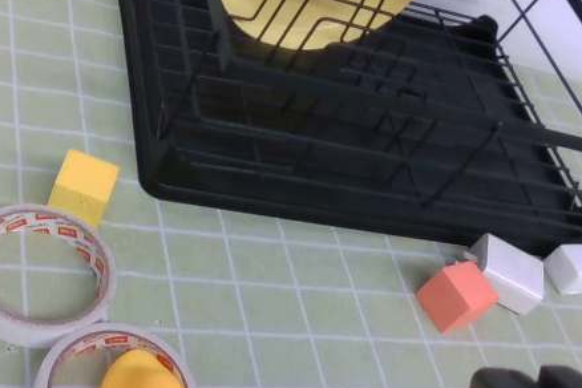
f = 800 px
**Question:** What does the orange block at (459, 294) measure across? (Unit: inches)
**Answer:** approximately 1.9 inches

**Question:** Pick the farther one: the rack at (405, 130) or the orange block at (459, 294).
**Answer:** the rack

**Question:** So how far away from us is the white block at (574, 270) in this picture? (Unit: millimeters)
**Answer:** approximately 661 millimeters

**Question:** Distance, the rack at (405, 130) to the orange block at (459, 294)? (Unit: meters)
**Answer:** approximately 0.204 meters

